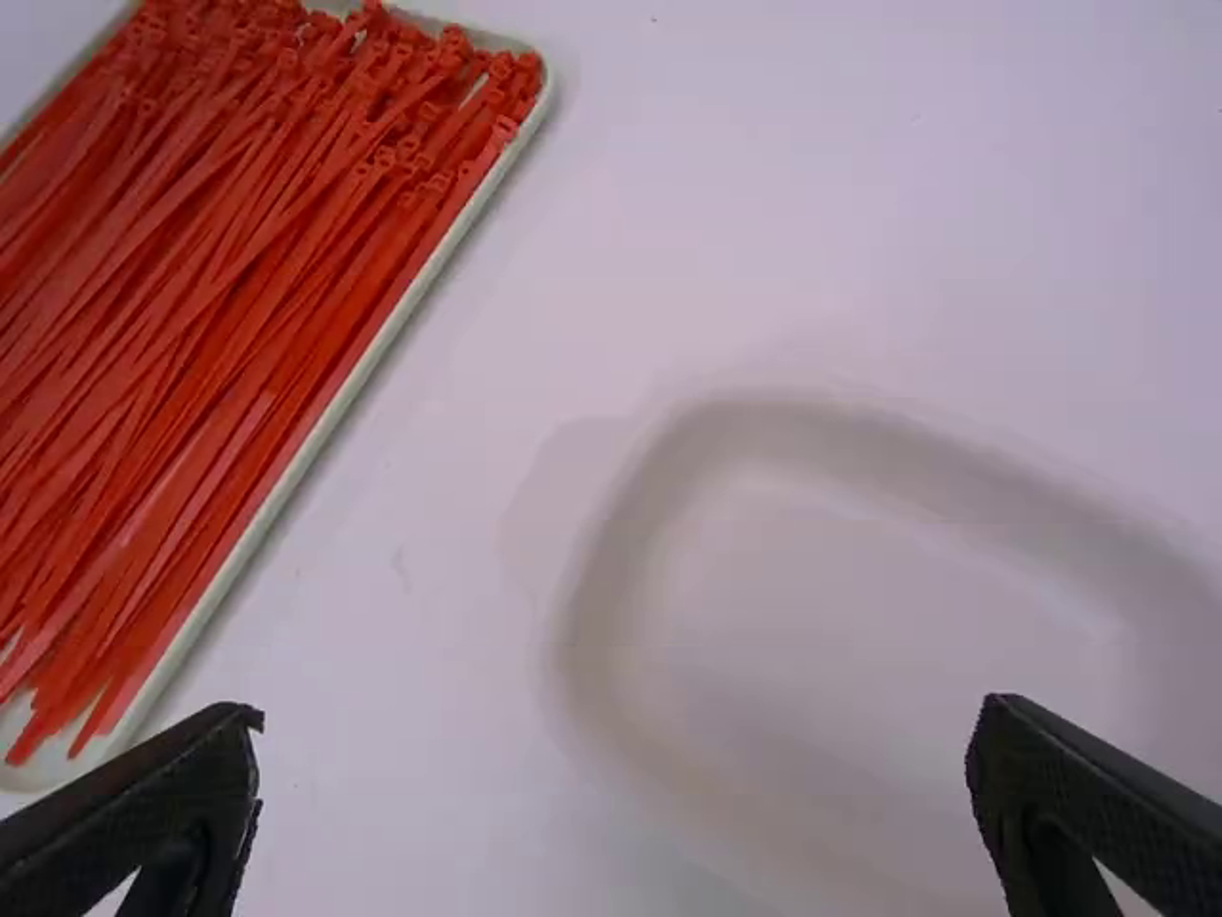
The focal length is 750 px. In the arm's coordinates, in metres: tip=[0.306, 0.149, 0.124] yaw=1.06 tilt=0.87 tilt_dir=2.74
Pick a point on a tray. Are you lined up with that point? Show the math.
Tray: pixel (48, 765)
Where the gripper would land if lowered straight down: (685, 769)
Error right in the picture ≈ -0.224 m
Error up in the picture ≈ 0.004 m
Picture right, in the arm's axes = (cos(yaw), sin(yaw)) = (cos(1.06), sin(1.06)) = (0.489, 0.872)
Picture up, in the arm's axes = (-sin(yaw), cos(yaw)) = (-0.872, 0.489)
Move = error right * picture right + error up * picture up = -0.224 * (0.489, 0.872) + 0.004 * (-0.872, 0.489) = (-0.113, -0.193) m
Target = tip + move = (0.306, 0.149) + (-0.113, -0.193) = (0.193, -0.044) m
Length of the move = sqrt((-0.113)^2 + (-0.193)^2) = 0.224 m
Lined up (within 0.02 m)? 0.224 >= 0.02, so no
